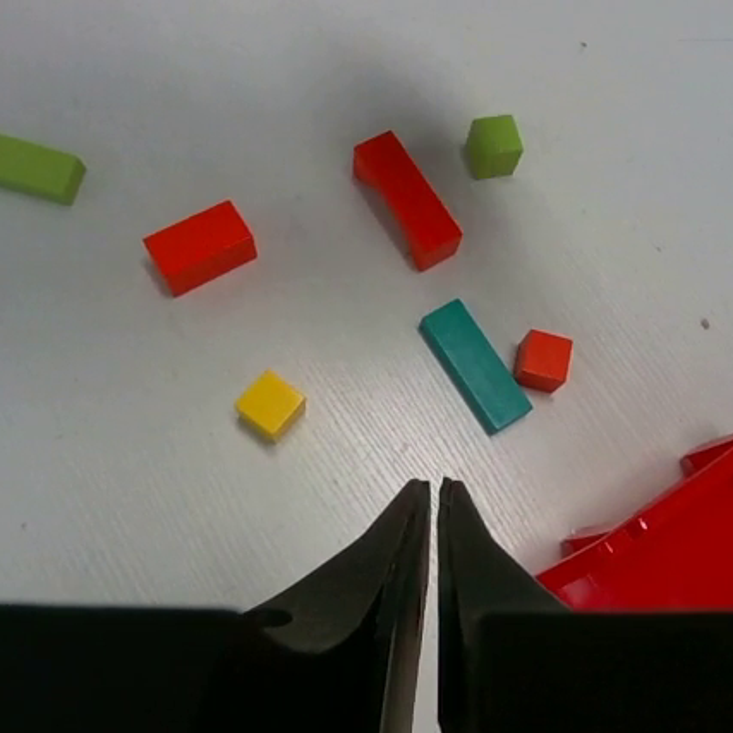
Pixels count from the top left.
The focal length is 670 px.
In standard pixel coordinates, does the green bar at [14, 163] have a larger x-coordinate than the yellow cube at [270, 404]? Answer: No
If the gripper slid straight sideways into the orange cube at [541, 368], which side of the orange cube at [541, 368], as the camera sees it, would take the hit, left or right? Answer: Left
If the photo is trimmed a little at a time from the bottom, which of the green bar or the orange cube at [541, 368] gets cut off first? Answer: The orange cube
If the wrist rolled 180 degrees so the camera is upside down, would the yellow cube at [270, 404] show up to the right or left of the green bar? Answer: Left
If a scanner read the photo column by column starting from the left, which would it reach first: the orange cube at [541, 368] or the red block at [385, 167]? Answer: The red block
